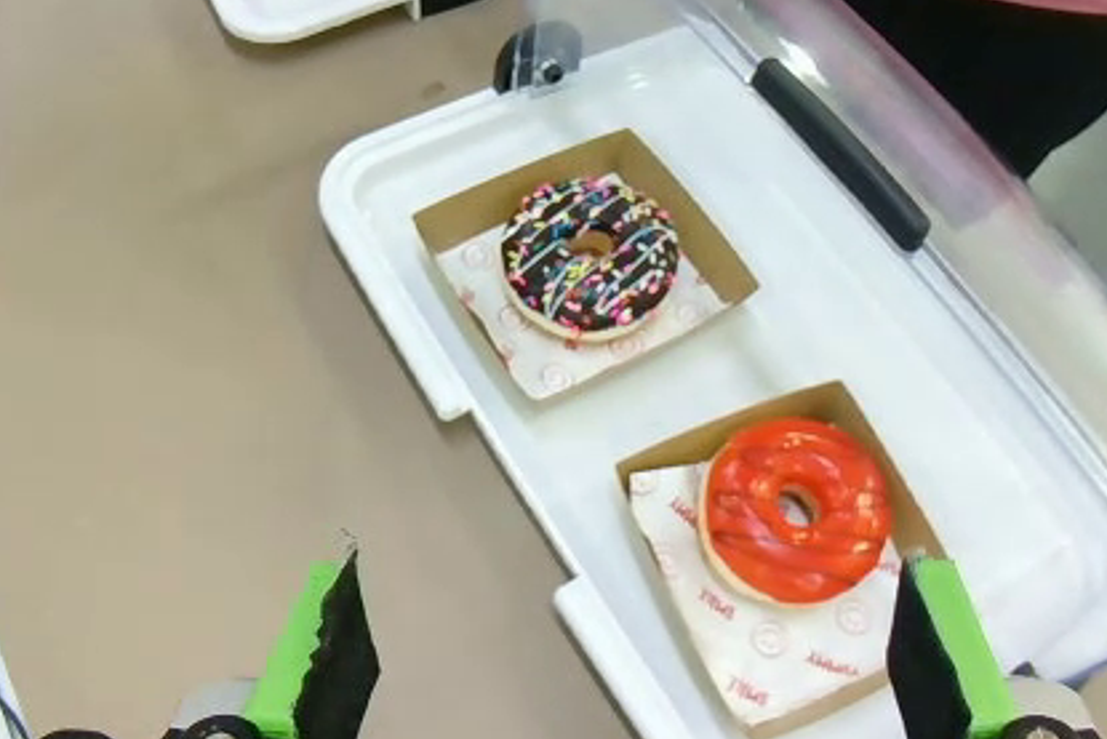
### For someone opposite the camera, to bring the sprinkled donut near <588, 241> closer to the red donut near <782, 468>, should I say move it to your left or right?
left

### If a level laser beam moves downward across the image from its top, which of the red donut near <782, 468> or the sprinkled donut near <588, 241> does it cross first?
the sprinkled donut

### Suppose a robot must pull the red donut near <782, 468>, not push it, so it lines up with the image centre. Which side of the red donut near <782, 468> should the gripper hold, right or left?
left

